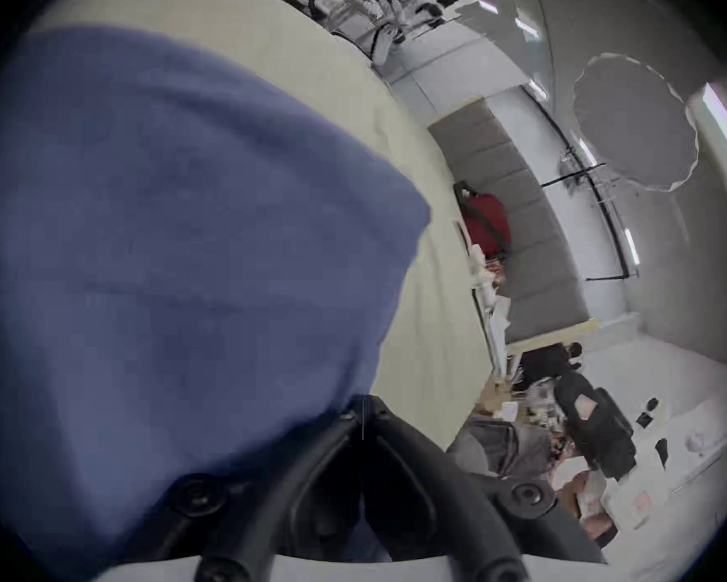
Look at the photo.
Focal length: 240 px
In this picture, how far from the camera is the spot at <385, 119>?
approx. 367 mm
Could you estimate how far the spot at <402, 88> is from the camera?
approx. 2291 mm
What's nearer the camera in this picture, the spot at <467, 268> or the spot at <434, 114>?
the spot at <467, 268>
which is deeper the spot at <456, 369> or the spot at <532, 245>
the spot at <532, 245>
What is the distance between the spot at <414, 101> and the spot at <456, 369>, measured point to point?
approx. 3152 mm
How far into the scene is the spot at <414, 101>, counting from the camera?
approx. 2237 mm
